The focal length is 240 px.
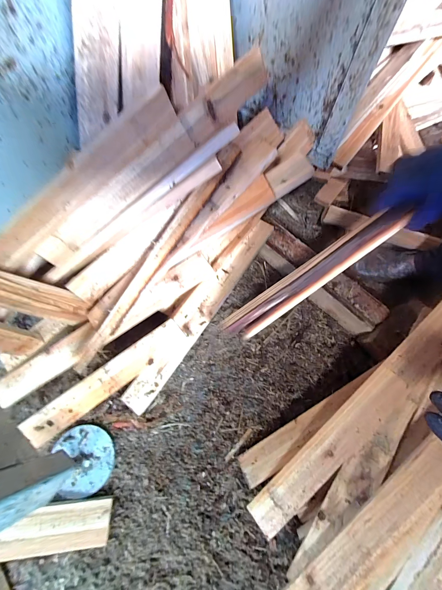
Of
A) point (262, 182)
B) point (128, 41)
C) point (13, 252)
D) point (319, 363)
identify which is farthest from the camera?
point (319, 363)

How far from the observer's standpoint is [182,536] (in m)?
0.408

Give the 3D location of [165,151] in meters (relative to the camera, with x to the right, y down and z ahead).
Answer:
(-0.093, -0.241, 0.404)

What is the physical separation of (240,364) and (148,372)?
19.2cm

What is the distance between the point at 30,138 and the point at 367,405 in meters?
0.677

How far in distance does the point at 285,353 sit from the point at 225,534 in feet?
1.087

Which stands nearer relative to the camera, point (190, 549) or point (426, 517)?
point (426, 517)

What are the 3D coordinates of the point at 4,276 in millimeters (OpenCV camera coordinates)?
(-314, -26, 351)

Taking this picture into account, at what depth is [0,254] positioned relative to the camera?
0.357 meters

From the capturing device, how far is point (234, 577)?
39.4cm

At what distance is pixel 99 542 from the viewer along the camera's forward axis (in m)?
0.387

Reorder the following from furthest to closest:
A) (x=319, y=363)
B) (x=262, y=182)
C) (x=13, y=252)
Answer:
(x=319, y=363), (x=262, y=182), (x=13, y=252)

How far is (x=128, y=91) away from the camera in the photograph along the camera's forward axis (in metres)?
0.350

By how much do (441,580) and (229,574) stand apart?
31.0 cm

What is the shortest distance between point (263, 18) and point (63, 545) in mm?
954

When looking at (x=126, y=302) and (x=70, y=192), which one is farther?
(x=126, y=302)

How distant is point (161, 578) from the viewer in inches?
15.37

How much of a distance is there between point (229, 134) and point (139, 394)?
49.5 centimetres

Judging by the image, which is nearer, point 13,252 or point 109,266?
point 13,252

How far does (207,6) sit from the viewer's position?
417mm

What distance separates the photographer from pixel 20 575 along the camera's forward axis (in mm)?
374

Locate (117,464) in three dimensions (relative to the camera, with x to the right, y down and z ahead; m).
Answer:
(-0.190, 0.311, 0.443)

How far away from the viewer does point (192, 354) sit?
528 millimetres
